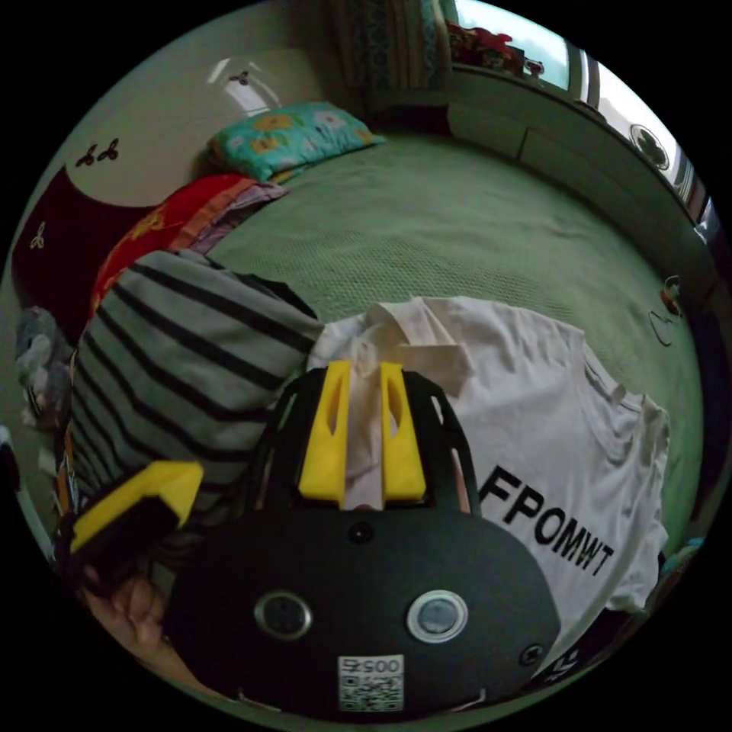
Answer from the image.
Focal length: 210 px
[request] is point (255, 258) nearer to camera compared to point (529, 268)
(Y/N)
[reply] N
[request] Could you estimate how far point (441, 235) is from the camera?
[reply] 33.2 cm
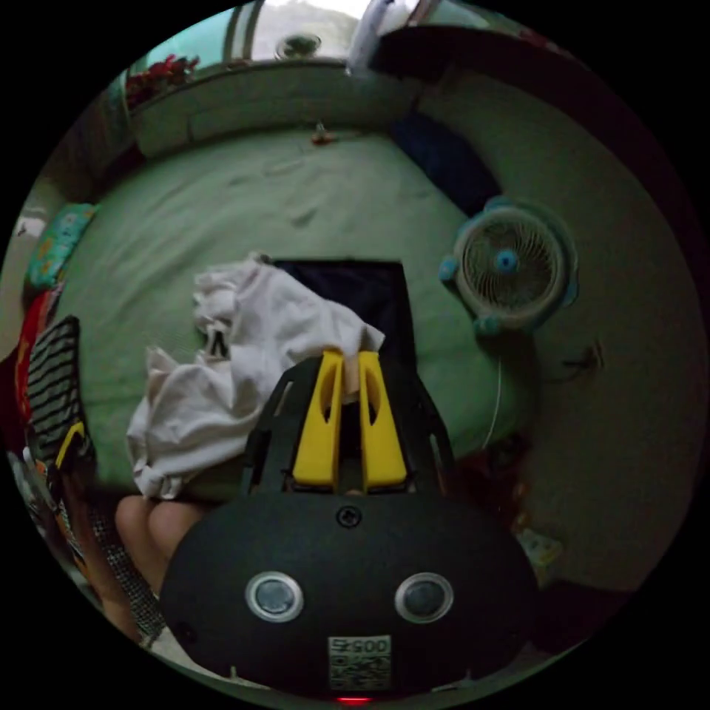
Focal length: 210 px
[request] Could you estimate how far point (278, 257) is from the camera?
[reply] 46.9 cm
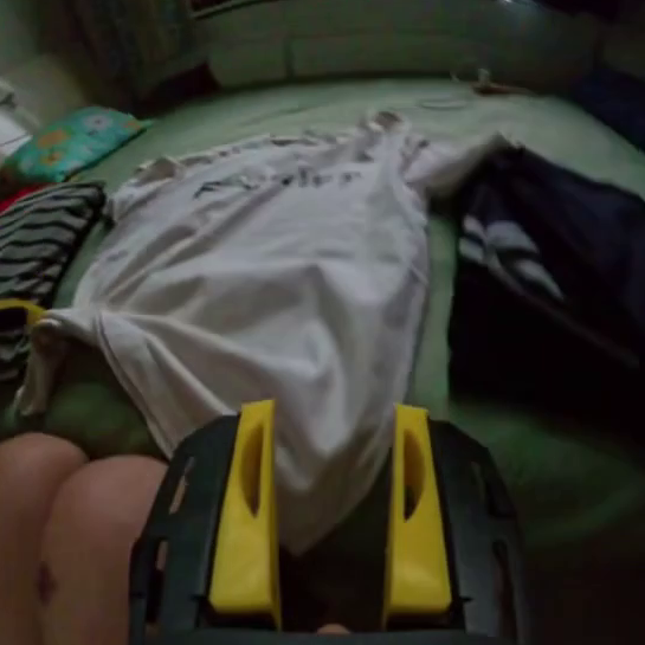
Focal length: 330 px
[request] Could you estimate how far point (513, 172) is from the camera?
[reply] 33.2 cm
